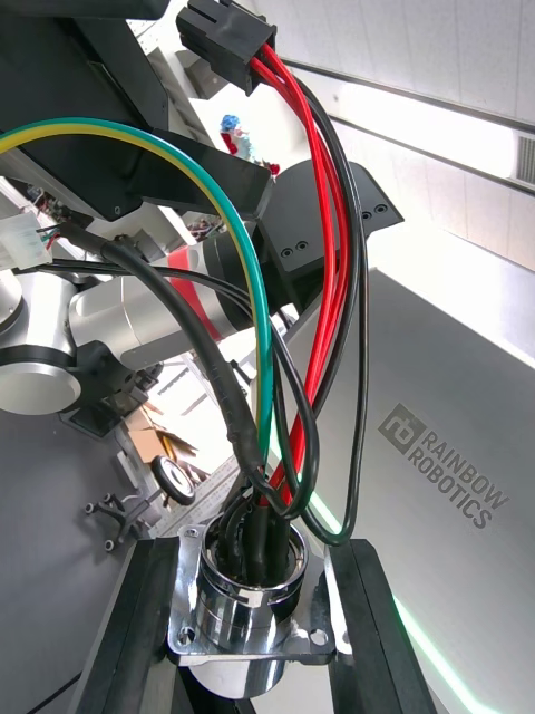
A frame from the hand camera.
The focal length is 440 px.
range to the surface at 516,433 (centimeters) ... 16.3
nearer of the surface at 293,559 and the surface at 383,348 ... surface at 293,559
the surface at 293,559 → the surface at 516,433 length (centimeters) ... 10.8
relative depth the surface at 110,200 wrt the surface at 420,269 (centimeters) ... -3.3
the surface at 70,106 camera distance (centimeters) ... 15.5
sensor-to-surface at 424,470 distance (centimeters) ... 18.2
